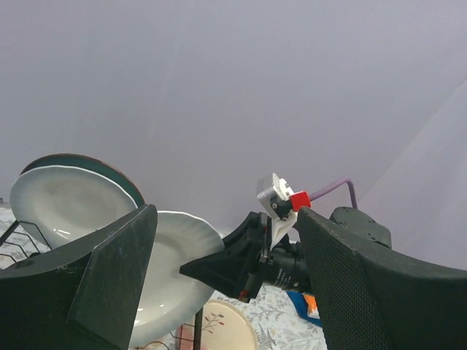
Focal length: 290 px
fingertips—the plate seen at (66,196) distance, in m?
Answer: 0.428
